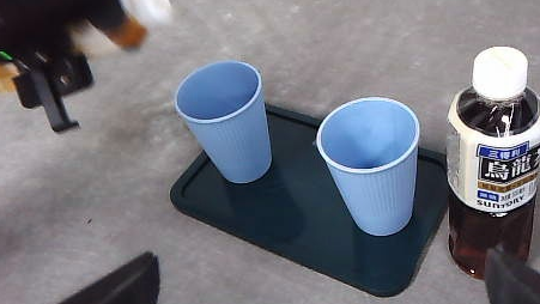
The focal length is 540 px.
Input: An instruction says 'move ___ from the bottle at (497, 116) to reach the cup' in the camera's view. Which word would make it wrong, left or right?
[a] left [b] right
Output: [b]
Input: Moving at the same steady speed straight from the camera, which could the gripper reach first, the bottle at (497, 116) or the cup?
[a] the cup [b] the bottle
Output: [b]
Input: If the camera were focused on the cup, would switching to the bottle at (497, 116) mean focusing farther away?
[a] no [b] yes
Output: [a]
Input: If the image were wrongly displayed as its mirror image, which way would one look from the bottle at (497, 116) to find the cup, right or left?
[a] left [b] right
Output: [b]
